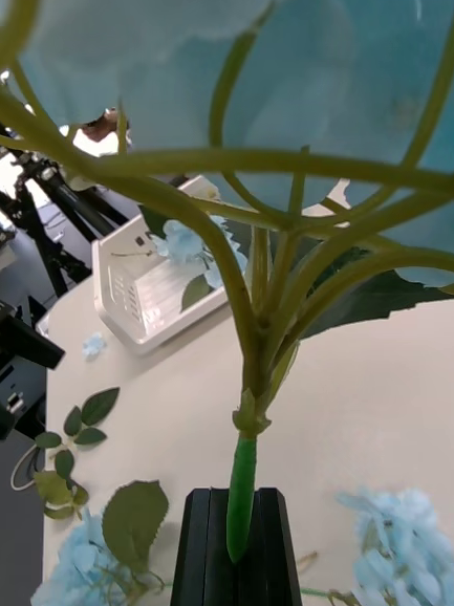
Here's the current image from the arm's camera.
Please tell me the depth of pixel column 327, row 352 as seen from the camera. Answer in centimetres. 53.7
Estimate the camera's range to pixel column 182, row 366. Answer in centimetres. 65.3
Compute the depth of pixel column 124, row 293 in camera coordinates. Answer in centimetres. 78.3
